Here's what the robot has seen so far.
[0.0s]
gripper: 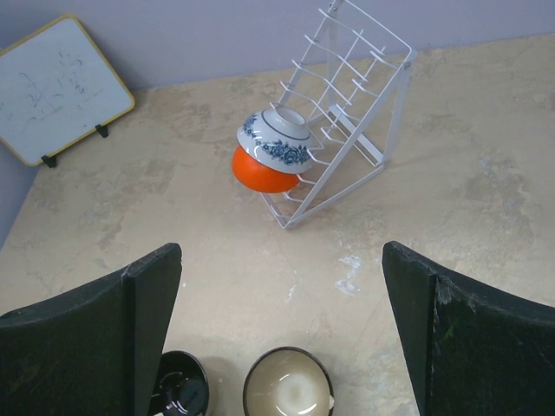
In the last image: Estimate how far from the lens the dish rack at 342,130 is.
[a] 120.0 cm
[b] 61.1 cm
[b]
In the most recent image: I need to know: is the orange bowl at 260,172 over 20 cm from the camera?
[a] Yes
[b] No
[a]
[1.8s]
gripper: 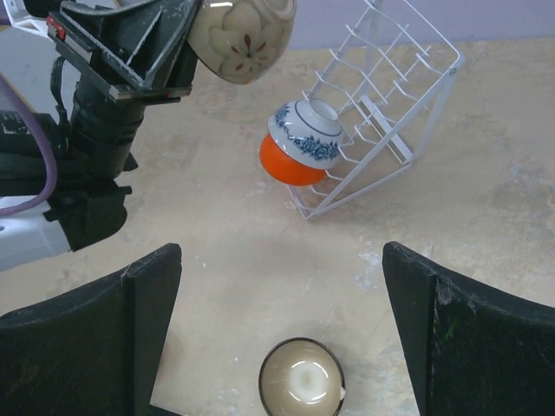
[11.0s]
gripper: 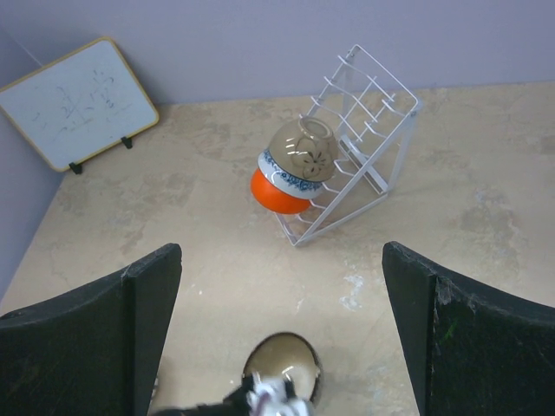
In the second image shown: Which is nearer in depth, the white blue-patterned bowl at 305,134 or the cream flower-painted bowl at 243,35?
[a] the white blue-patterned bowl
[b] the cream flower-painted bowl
[b]
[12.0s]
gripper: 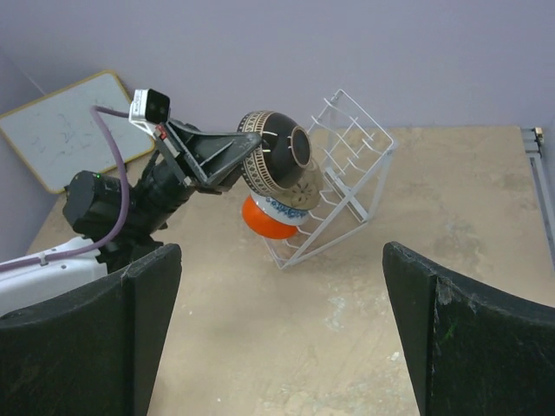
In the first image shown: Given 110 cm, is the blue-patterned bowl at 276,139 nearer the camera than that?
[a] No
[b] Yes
[b]
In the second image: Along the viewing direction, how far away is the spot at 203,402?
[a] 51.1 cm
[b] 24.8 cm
[a]
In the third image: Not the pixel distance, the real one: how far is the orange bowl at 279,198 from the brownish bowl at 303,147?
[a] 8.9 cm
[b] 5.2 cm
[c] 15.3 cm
[a]
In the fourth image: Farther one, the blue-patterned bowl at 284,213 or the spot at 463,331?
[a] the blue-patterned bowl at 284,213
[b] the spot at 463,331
[a]
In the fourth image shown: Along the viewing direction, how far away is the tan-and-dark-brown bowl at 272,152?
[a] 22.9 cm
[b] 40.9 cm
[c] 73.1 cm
[b]
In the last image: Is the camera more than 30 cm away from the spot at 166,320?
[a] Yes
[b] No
[b]
